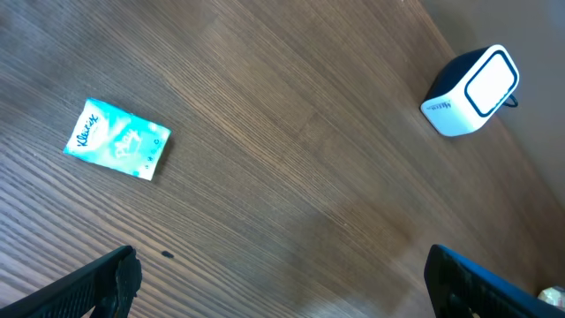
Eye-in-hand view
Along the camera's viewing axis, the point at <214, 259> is 32 centimetres out.
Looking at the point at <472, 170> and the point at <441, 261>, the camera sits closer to the point at <441, 261>.
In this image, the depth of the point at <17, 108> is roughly 25 centimetres.
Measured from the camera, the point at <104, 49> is 27 centimetres away.
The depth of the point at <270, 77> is 35 centimetres.
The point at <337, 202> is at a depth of 40 centimetres.
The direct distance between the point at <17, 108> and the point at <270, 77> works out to 25 centimetres.
